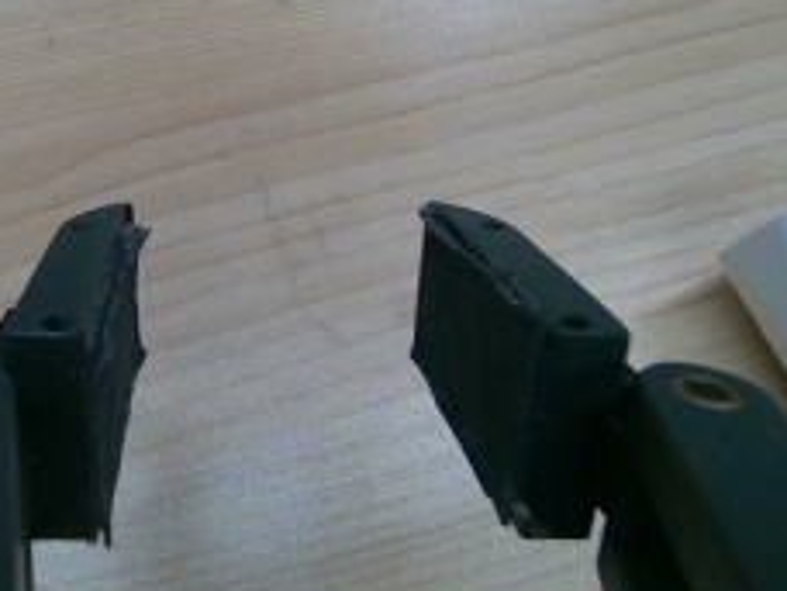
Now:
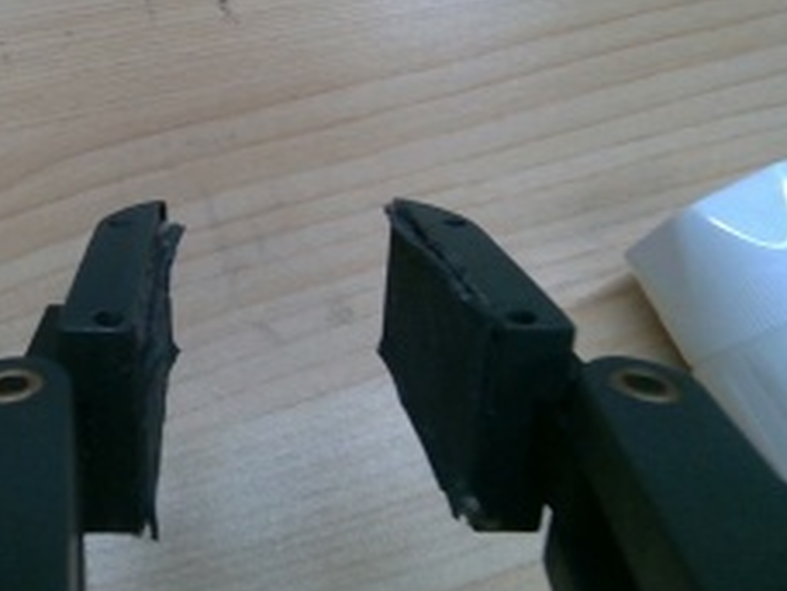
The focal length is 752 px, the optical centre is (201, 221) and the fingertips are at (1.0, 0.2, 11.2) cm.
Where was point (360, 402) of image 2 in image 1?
[429, 408]
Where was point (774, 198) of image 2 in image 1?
out of view
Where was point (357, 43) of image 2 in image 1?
[419, 28]
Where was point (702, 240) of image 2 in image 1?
out of view
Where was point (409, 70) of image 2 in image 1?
[475, 57]
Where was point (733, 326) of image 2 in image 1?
out of view
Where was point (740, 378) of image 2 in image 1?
out of view
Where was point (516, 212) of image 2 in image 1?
[593, 209]
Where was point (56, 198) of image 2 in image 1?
[106, 188]
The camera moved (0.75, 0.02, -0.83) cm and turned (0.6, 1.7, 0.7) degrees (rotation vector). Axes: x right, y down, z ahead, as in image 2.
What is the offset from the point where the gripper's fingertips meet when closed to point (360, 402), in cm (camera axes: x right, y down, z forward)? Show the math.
In image 1: (429, 408)
Lens distortion: small
Corrected for the turn = (429, 408) rotated by (-0.6, -1.7, -0.7) degrees = (408, 412)
Disparity in x = 408 − 360 = 48 px
Pixels from centre = 408 − 201 = 207 px
Depth = (focal length × move right − pixels from centre × move ahead) / disparity = (752 × 0.75 − 207 × (-0.83)) / 48 = (564 − (-171.81)) / 48 = 735.81 / 48 = 15.3 cm
Right of the camera = (x − centre x) × depth / focal length = (360 − 201) × 15.3 / 752 = 3.2 cm
Down from the camera = (y − centre y) × depth / focal length = (402 − 221) × 15.3 / 752 = 3.7 cm
Offset = (right, down, depth) − fingertips = (3.2, 3.7, 15.3) − (1.0, 0.2, 11.2) = (2.2, 3.5, 4.1) cm
Would the fingertips close on that exact spot? no
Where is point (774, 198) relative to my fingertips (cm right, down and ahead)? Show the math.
In image 1: out of view, so can't triangulate
Depth by eye ≈ 13.2 cm
Right of the camera = (x − centre x) × depth / focal length = (774 − 201) × 13.2 / 752 = 10.1 cm
Down from the camera = (y − centre y) × depth / focal length = (198 − 221) × 13.2 / 752 = -0.4 cm
Offset = (right, down, depth) − fingertips = (10.1, -0.4, 13.2) − (1.0, 0.2, 11.2) = (9.1, -0.6, 2.0) cm
Would the fingertips close on that exact spot? no
